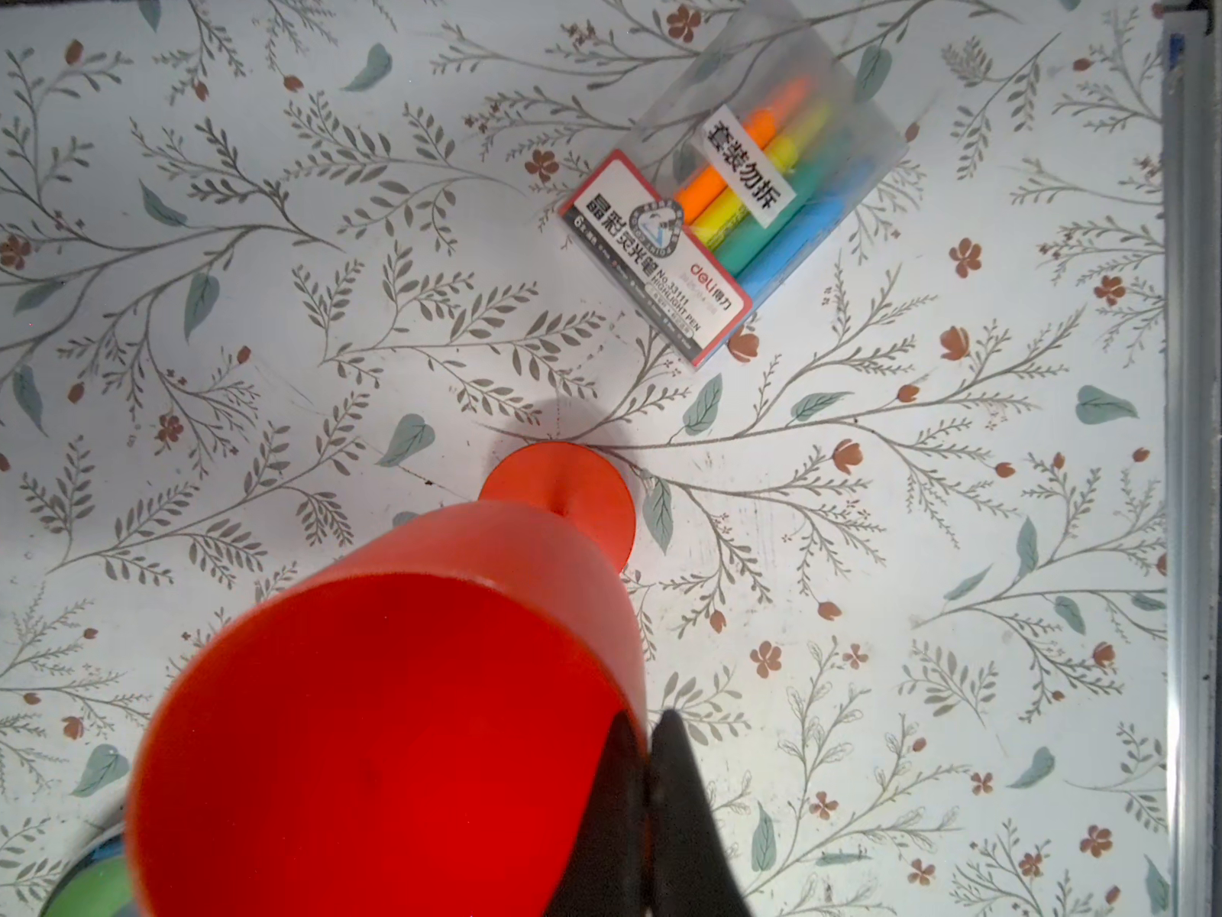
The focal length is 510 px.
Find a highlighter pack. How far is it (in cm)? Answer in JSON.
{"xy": [764, 144], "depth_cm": 23.6}
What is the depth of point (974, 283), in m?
0.256
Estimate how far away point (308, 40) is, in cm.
24.7
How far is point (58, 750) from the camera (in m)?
0.263
